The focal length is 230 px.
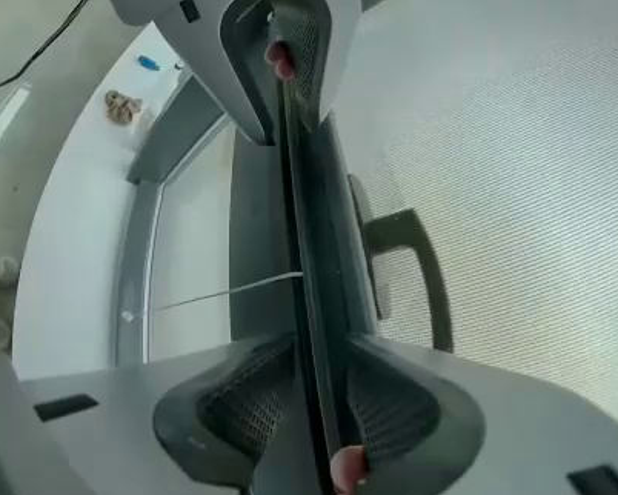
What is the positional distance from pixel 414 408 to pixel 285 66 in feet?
0.655

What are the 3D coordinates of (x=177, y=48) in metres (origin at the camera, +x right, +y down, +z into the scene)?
(-0.064, -0.091, 0.078)

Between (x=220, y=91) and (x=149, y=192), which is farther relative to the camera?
(x=149, y=192)

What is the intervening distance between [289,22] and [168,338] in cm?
69.1

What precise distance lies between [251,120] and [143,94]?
0.997 m

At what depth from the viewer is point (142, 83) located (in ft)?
2.293

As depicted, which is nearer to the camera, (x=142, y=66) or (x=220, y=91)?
(x=220, y=91)

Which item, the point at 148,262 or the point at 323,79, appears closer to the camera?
the point at 323,79

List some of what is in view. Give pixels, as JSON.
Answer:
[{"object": "bar", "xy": [308, 228]}, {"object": "handle", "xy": [435, 272]}]

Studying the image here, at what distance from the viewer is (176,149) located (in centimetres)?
58.4

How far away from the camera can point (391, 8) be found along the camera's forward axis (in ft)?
0.794

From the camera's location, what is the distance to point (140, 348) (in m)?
0.581

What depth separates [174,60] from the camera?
0.800 m

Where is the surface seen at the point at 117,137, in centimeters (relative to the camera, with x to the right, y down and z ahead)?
(-67.6, -36.3, 62.9)

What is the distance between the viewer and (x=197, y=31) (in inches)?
2.95

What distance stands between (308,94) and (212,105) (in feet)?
1.616

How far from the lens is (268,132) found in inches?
5.37

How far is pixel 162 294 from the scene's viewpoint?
0.589 m
